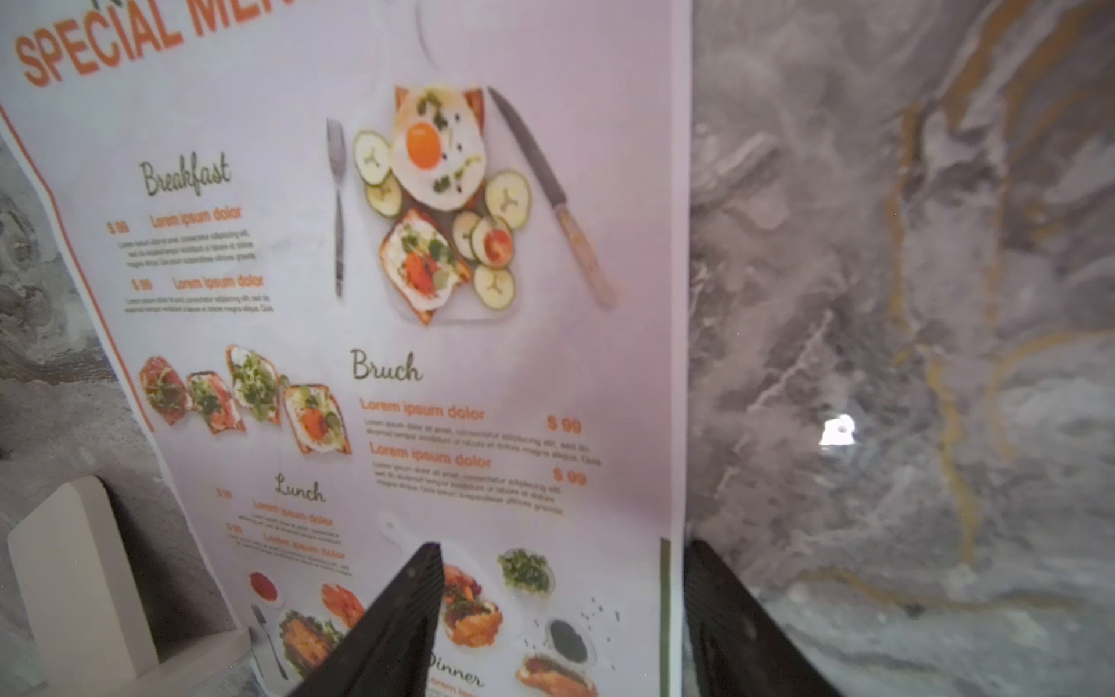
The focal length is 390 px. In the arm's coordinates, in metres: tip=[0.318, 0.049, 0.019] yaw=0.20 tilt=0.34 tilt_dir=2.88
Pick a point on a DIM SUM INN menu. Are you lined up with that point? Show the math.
DIM SUM INN menu: at (366, 201)
Going straight down, the gripper lands at: (573, 532)
Gap right in the picture ≈ -0.053 m
Gap up in the picture ≈ 0.078 m
Picture right, in the arm's axes = (cos(yaw), sin(yaw)) = (cos(0.20), sin(0.20)) = (0.980, 0.199)
Picture up, in the arm's axes = (-sin(yaw), cos(yaw)) = (-0.199, 0.980)
Move = gap right · picture right + gap up · picture up = -0.053 · (0.980, 0.199) + 0.078 · (-0.199, 0.980) = (-0.067, 0.066) m
Target = tip + move = (0.318, 0.049) + (-0.067, 0.066) = (0.251, 0.115) m
Distance to move = √((-0.067)² + 0.066²) = 0.094 m
Lined up (within 0.02 m)? 0.094 ≥ 0.02, so no
